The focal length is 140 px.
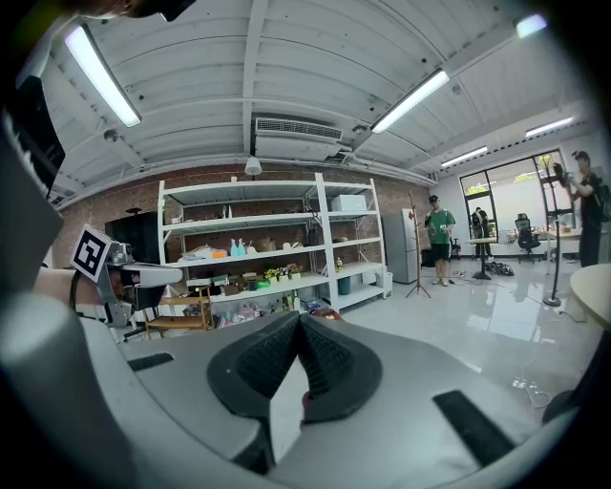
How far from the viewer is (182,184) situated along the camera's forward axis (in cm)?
181.8

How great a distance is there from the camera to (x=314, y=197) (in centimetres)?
240.5

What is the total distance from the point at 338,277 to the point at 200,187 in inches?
78.82

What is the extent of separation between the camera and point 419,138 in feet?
6.736

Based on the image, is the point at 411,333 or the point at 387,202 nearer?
the point at 411,333

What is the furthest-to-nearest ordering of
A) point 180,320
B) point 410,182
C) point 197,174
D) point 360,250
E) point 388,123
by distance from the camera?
point 410,182 → point 360,250 → point 197,174 → point 388,123 → point 180,320

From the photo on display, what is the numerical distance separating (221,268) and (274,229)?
3.325 feet

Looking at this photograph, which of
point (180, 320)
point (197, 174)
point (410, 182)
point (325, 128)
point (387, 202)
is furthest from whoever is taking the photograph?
point (410, 182)

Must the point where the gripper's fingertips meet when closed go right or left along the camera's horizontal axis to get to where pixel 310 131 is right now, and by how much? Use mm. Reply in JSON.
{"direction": "right", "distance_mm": 128}

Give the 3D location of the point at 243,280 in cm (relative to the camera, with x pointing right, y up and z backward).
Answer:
(-75.9, -47.5, -177.8)

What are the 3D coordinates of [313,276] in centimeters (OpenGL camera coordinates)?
(16.0, -45.3, -196.8)

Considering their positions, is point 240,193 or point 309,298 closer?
point 240,193

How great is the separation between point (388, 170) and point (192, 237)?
4.065m

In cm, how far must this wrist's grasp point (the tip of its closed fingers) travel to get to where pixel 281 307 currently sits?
192.1

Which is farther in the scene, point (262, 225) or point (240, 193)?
point (262, 225)

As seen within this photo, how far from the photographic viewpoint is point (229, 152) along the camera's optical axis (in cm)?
217.7

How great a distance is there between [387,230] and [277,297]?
2586mm

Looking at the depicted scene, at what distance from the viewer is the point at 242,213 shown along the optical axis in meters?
2.116

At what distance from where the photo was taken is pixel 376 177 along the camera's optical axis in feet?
9.982

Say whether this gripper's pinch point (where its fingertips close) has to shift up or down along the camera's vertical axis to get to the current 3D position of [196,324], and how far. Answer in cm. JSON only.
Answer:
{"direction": "down", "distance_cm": 74.5}

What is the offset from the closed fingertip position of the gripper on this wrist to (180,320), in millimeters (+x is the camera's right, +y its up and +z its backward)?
(-1285, -764, -1053)

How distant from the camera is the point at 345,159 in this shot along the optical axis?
2.316m

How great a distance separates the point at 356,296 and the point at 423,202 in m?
4.015

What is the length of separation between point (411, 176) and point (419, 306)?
3327 mm

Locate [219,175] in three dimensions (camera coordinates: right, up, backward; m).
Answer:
(-1.333, 1.106, -2.006)

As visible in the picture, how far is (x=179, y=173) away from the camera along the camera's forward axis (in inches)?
70.85

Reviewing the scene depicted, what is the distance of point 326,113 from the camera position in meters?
1.642
